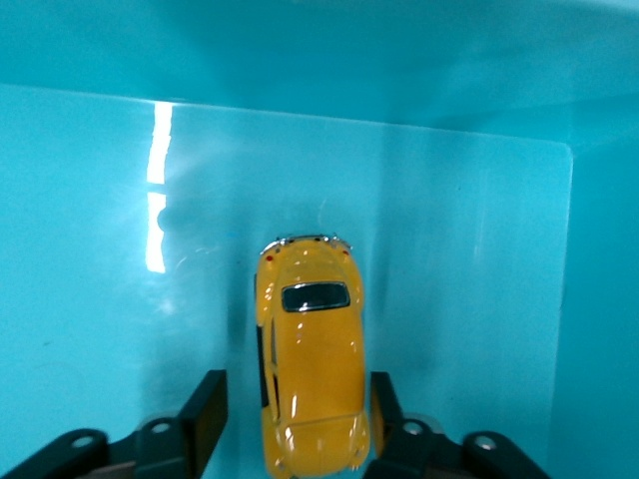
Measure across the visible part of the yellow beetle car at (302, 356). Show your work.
True size ≈ 4.2 cm
Opposite edges: (259, 358), (364, 354)
Size in pixels = sqrt((364 - 259)^2 + (358 - 354)^2) = 105 px
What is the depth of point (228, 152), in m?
0.169
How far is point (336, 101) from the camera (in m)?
0.157
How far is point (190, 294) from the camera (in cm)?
16.9
